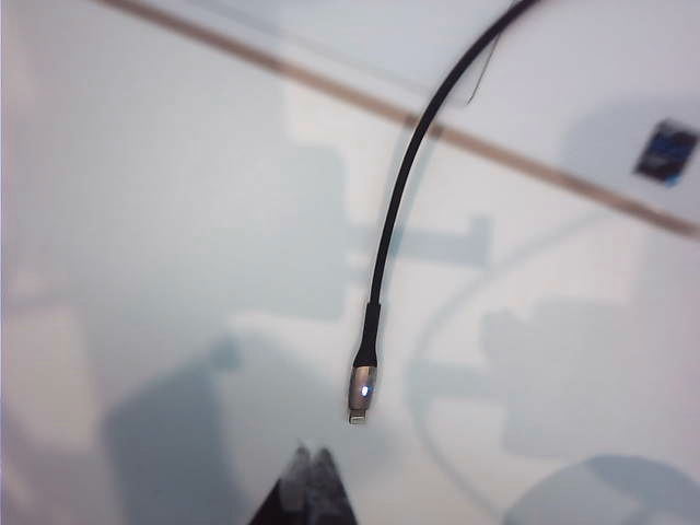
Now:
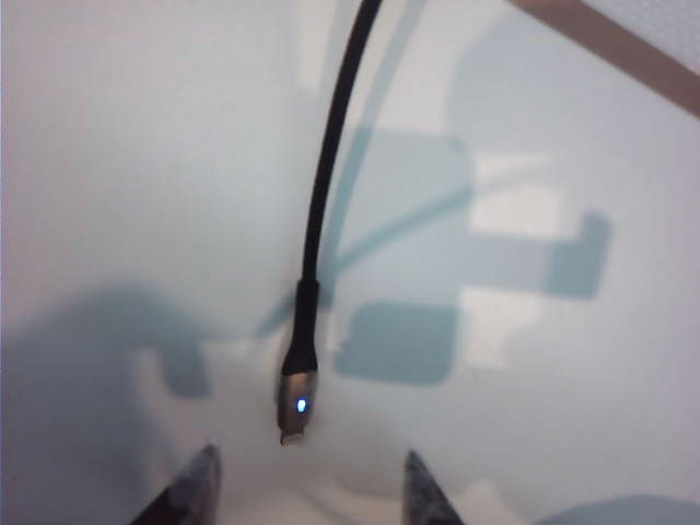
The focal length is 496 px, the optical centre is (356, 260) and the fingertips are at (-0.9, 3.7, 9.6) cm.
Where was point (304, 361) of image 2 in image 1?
[368, 358]
